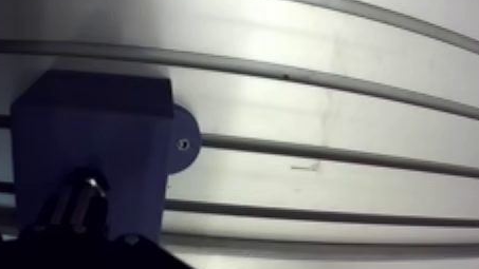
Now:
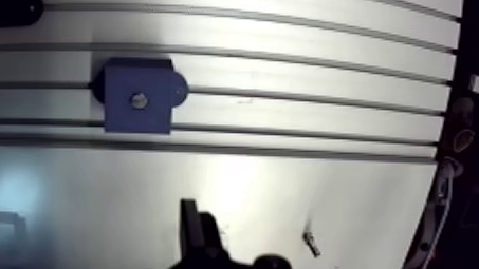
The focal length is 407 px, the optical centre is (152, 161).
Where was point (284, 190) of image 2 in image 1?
out of view
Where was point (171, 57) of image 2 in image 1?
[170, 75]
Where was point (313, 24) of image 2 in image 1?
[433, 34]
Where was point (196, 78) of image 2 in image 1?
[216, 119]
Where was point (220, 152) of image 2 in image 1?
[248, 251]
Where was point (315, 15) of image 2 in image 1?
[441, 18]
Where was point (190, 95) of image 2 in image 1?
[204, 151]
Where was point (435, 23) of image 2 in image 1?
out of view
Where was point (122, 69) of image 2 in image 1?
[51, 109]
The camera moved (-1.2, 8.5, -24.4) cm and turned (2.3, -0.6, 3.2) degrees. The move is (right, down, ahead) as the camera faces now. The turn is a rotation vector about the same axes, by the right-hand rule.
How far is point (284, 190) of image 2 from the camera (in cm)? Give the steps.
Match in image 1: out of view, so can't triangulate
Depth by eye ≈ 54.1 cm
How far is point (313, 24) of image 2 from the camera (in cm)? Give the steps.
Match in image 1: (433, 34)
Lens distortion: too large to triangulate
Depth by eye ≈ 46.9 cm
